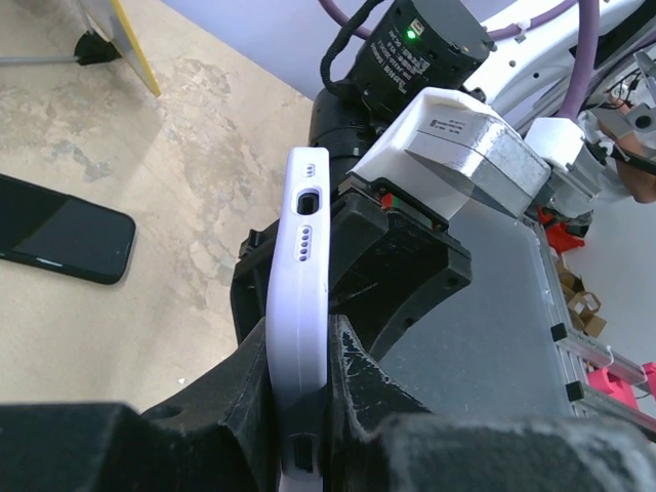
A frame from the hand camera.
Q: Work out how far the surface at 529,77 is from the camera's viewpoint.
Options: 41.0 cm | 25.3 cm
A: 41.0 cm
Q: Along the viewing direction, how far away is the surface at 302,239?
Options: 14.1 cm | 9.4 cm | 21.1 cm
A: 9.4 cm
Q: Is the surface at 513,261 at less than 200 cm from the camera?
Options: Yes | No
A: Yes
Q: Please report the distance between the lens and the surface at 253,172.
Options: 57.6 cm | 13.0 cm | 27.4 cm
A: 57.6 cm
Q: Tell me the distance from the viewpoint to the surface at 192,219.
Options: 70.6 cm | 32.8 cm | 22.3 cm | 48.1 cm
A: 48.1 cm
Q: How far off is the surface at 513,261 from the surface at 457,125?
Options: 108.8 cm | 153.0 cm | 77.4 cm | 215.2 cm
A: 77.4 cm
